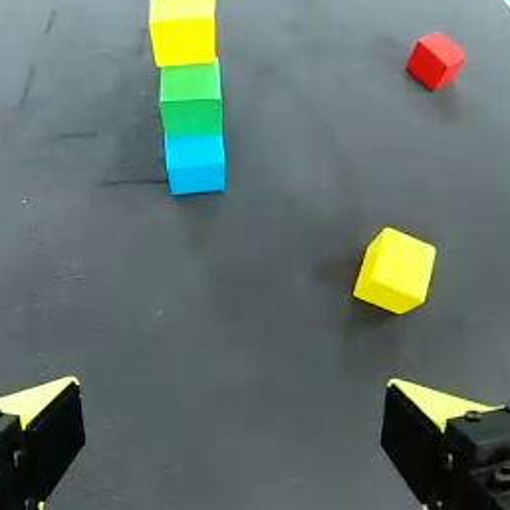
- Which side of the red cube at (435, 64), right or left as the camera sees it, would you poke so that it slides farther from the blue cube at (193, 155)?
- left
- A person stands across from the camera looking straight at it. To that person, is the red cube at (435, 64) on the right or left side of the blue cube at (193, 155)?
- left
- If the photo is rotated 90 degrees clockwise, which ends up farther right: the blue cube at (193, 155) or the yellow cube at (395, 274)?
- the blue cube
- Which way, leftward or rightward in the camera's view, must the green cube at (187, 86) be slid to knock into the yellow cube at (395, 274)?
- rightward
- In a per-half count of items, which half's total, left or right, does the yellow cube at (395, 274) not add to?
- left
